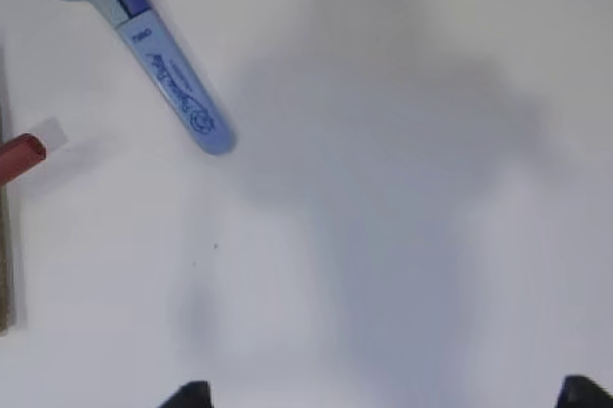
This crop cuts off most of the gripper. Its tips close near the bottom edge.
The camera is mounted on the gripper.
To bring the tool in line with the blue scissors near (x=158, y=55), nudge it left.
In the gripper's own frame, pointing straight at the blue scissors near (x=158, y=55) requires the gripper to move up.
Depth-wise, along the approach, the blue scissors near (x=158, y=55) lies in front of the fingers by 21.0 cm.
